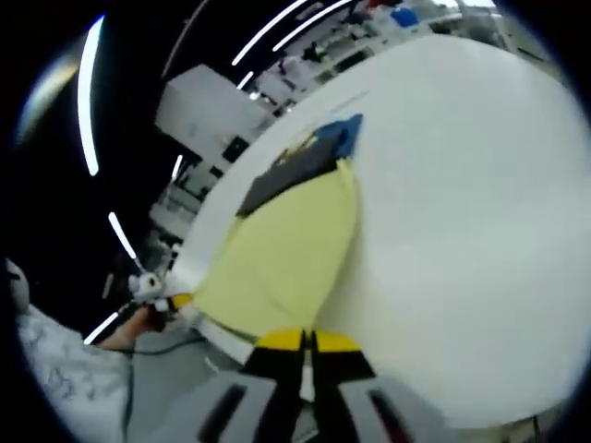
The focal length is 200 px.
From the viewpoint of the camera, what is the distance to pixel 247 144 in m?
2.612

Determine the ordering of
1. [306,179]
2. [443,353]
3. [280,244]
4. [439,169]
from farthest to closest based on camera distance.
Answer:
[306,179]
[280,244]
[439,169]
[443,353]

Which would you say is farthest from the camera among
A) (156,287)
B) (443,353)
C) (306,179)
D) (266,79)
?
(266,79)

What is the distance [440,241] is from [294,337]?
0.125 m

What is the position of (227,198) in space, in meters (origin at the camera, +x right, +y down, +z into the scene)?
(-0.337, -0.173, 0.786)

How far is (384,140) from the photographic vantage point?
0.230 m

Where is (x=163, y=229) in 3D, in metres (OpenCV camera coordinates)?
(-4.143, -0.274, 4.606)

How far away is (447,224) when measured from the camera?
0.125 meters

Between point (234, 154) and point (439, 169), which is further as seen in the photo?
point (234, 154)

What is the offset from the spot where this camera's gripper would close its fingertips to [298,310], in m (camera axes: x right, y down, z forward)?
(-0.017, 0.006, 0.031)

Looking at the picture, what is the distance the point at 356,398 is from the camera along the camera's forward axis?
0.160 feet

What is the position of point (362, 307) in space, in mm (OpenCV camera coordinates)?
(47, 57, 148)

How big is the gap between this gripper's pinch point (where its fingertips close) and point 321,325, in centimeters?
4.5

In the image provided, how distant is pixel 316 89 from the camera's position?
183.5 centimetres

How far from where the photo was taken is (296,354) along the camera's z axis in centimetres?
7.9

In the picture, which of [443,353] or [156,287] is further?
[156,287]

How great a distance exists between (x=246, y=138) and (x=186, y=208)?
365.9cm

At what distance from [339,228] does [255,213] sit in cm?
24.4

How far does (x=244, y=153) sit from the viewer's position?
4.195 feet

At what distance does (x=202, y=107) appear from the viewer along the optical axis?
210.3 centimetres

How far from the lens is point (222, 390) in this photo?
4.6cm

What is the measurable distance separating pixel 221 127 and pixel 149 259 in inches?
162.47

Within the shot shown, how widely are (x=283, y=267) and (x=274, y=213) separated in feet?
0.419

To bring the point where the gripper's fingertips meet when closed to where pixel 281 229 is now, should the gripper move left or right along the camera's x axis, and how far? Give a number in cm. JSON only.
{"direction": "left", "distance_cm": 4.4}

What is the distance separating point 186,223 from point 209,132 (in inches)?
137.02

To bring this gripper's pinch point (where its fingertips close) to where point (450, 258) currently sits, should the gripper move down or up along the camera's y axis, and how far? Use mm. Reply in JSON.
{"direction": "up", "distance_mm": 41}
